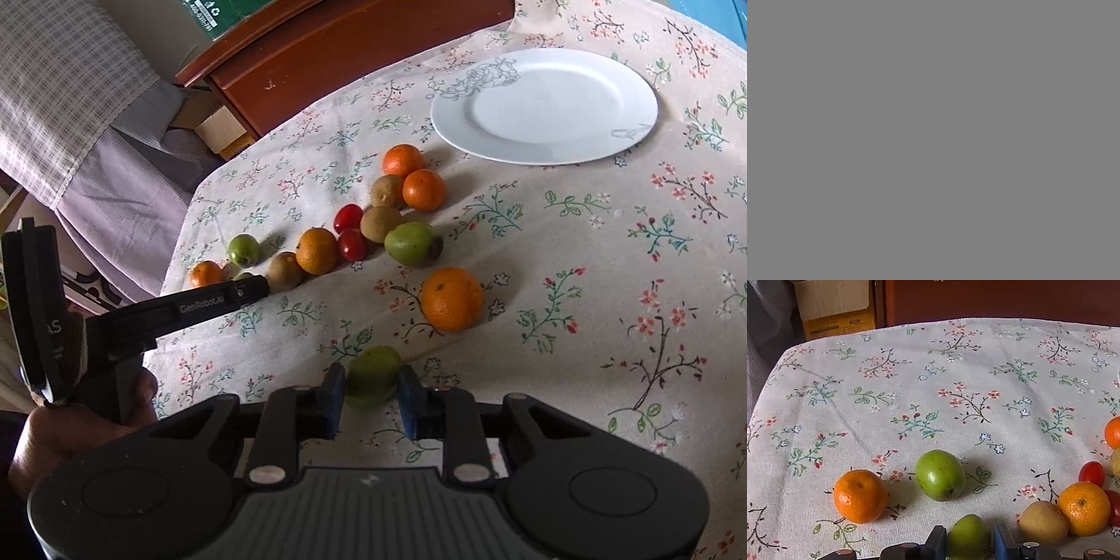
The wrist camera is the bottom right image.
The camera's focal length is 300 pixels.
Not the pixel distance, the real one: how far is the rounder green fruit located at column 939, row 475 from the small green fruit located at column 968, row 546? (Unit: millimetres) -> About 53mm.
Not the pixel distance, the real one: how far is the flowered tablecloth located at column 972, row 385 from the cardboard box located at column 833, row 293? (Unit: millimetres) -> About 315mm.
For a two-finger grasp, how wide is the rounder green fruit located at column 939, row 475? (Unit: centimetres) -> About 2.9cm.
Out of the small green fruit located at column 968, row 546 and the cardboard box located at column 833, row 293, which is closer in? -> The small green fruit.
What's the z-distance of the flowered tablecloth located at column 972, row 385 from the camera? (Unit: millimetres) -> About 278mm.
